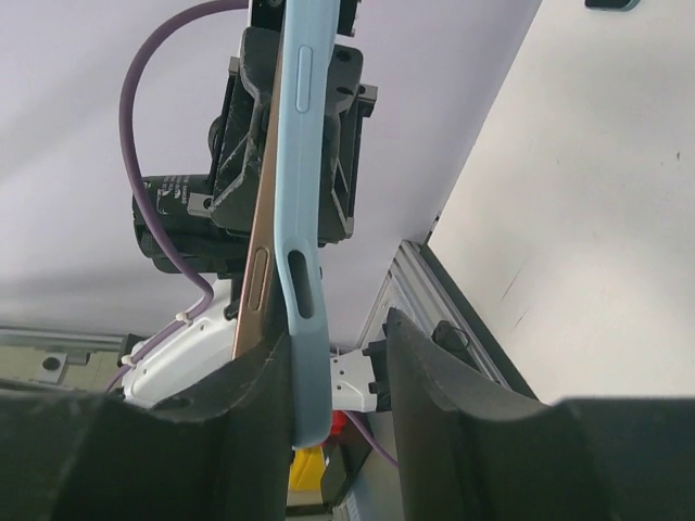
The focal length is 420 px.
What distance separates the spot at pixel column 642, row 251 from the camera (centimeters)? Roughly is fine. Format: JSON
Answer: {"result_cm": 38}
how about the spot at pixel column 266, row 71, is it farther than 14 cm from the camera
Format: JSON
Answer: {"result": true}
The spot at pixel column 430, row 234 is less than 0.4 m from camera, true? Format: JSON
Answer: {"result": false}
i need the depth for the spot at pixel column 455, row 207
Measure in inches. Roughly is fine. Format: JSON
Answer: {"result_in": 26}
